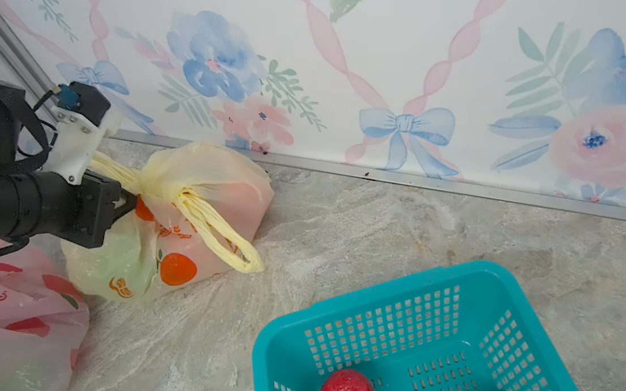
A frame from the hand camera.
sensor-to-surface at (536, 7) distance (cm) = 39.9
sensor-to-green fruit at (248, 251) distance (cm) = No green fruit in this image
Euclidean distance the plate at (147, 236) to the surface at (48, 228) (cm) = Not in this picture
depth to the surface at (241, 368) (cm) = 46.2
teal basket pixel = (371, 294)
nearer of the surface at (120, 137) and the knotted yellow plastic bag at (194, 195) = knotted yellow plastic bag at (194, 195)
